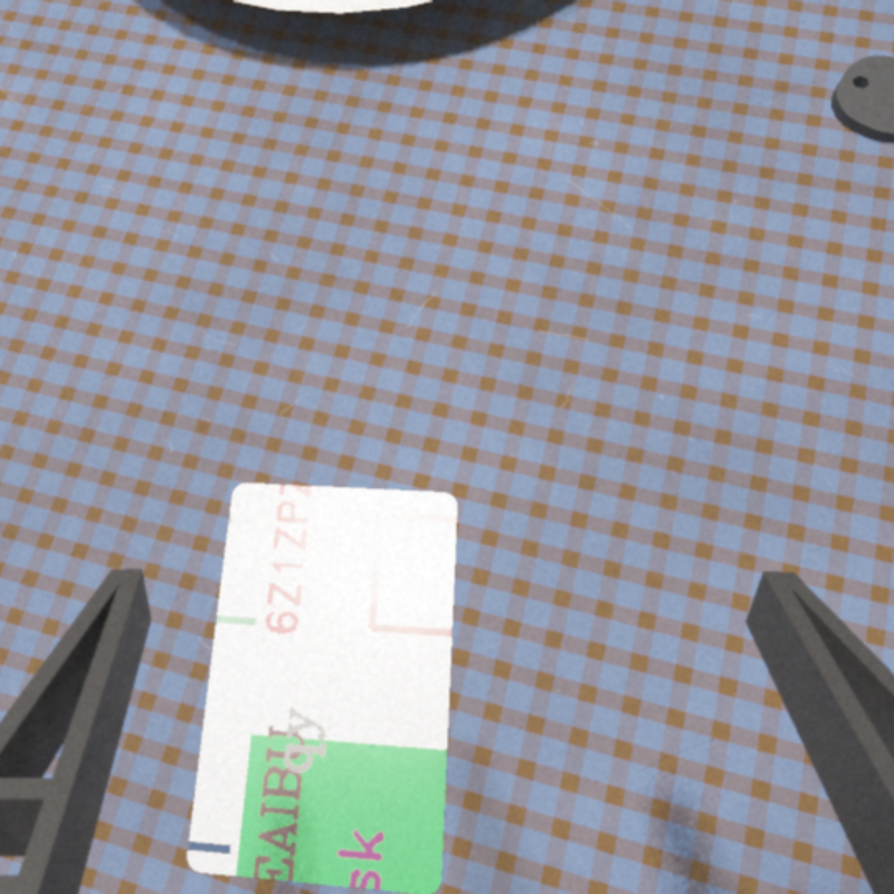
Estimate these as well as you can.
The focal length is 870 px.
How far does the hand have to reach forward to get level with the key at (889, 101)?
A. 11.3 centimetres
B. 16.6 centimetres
B.
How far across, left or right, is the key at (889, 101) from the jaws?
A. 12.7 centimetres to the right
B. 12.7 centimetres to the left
A.
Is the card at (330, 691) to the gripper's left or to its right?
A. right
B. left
B.
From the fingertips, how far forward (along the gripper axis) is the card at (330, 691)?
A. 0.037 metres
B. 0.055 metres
B.
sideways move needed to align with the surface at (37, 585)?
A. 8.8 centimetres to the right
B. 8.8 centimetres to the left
B.
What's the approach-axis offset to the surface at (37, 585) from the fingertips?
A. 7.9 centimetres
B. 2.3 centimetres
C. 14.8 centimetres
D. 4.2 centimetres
A.
